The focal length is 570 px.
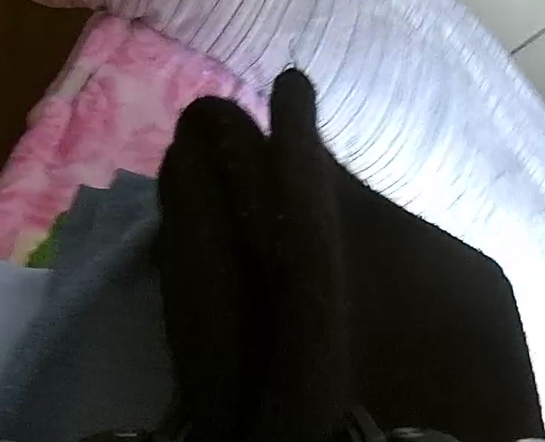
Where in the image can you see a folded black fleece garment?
(358, 318)

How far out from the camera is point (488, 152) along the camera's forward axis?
0.662 m

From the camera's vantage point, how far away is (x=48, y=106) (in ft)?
1.320

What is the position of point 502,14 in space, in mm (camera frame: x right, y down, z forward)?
(848, -782, 1894)

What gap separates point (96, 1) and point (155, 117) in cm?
13.2

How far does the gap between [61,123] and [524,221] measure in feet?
1.887

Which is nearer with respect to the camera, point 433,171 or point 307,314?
point 307,314

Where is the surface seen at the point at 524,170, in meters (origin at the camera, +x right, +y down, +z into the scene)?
(0.353, -0.075, 0.743)

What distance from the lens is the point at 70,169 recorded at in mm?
378

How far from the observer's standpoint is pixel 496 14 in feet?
6.239

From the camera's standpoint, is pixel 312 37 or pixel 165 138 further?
pixel 312 37

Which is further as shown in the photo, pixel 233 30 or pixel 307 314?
pixel 233 30

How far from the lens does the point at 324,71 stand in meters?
0.525

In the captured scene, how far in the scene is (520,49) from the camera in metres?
2.001

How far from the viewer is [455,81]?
65.0 centimetres

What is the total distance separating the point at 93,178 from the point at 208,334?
0.917ft

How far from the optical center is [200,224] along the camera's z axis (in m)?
0.145

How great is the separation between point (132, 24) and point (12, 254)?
25.4 centimetres
